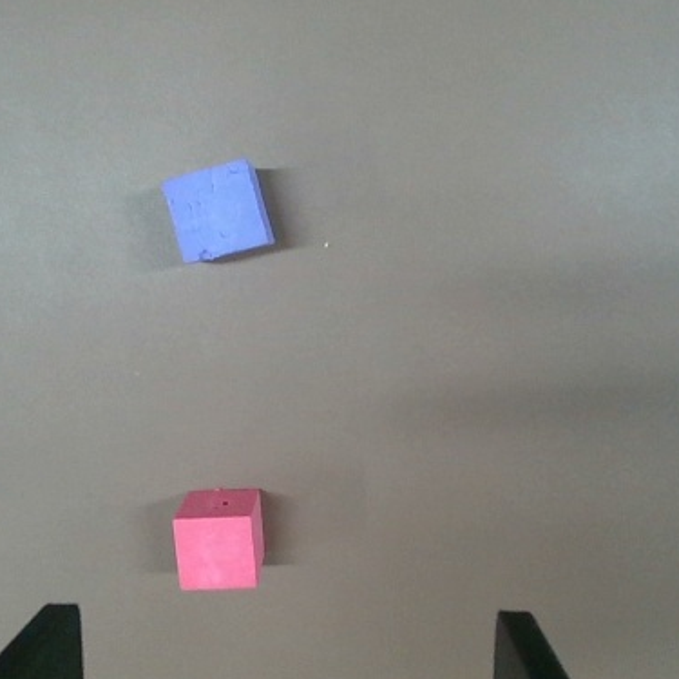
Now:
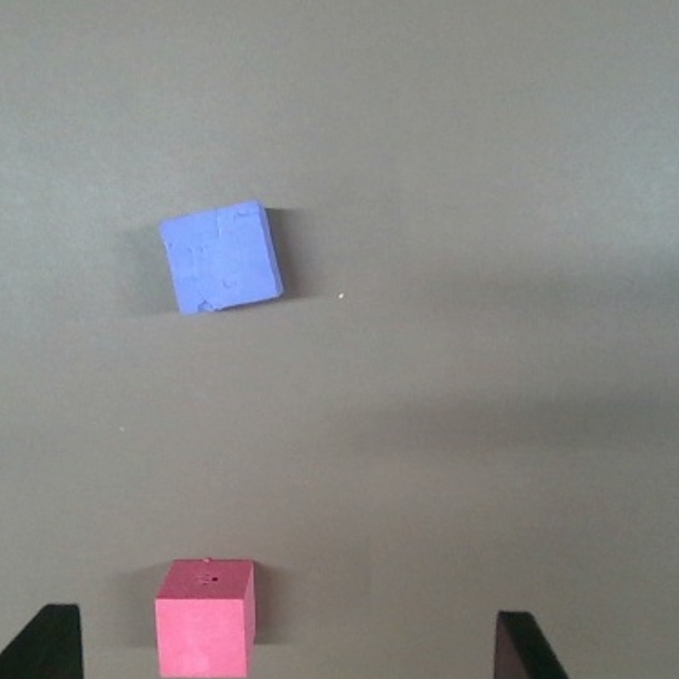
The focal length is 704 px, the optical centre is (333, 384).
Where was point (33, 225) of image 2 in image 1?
[50, 193]
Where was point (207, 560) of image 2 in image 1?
[218, 490]
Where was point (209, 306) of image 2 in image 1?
[208, 255]
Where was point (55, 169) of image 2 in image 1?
[67, 142]
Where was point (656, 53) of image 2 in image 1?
[599, 11]
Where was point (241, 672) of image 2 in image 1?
[252, 583]
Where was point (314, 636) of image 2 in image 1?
[317, 556]
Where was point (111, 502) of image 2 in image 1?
[130, 440]
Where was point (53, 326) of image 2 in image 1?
[72, 284]
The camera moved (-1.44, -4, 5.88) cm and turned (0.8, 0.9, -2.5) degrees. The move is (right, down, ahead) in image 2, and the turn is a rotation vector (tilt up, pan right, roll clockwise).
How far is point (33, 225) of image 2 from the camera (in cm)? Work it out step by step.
Match in image 1: (50, 193)
Lens distortion: small
Corrected for the turn = (50, 193) rotated by (-0.8, -0.9, 2.5) degrees = (47, 190)
Disparity in y = 190 − 225 = -35 px
Pixels from centre = 190 − 384 = -194 px
Depth = (focal length × move down − pixels from centre × move ahead) / disparity = (704 × (-4) − (-194) × 5.88) / (-35) = (-2816 − (-1140.72)) / (-35) = -1675.28 / (-35) = 47.9 cm
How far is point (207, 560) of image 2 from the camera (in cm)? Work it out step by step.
Match in image 1: (218, 490)
Lens distortion: small
Corrected for the turn = (218, 490) rotated by (-0.8, -0.9, 2.5) degrees = (202, 495)
Disparity in y = 495 − 560 = -65 px
Pixels from centre = 495 − 384 = 111 px
Depth = (focal length × move down − pixels from centre × move ahead) / disparity = (704 × (-4) − 111 × 5.88) / (-65) = (-2816 − 652.68) / (-65) = -3468.68 / (-65) = 53.4 cm
